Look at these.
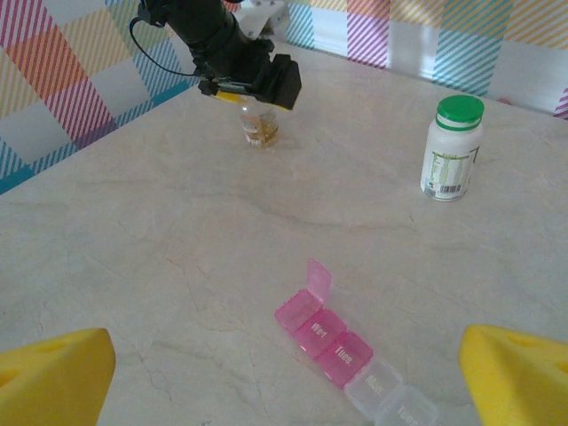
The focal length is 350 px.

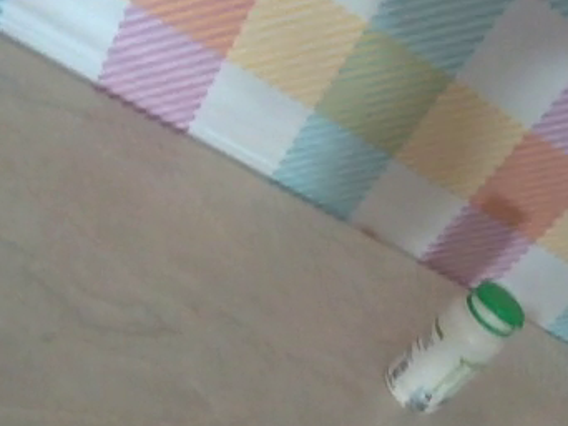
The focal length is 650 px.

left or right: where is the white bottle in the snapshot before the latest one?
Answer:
right
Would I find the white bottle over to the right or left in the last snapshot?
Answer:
right
